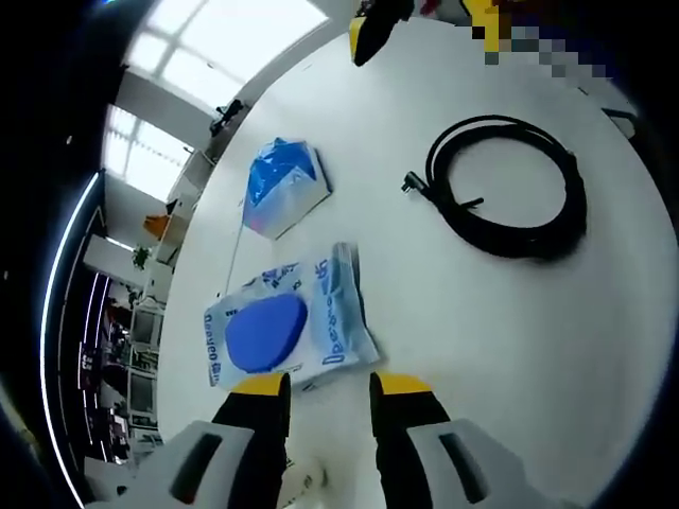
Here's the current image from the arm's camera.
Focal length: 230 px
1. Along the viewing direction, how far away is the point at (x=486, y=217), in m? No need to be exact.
0.12 metres
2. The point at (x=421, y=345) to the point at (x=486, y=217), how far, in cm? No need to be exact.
10 centimetres
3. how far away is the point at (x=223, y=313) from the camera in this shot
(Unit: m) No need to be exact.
0.25 metres
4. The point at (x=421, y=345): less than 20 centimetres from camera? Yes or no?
yes
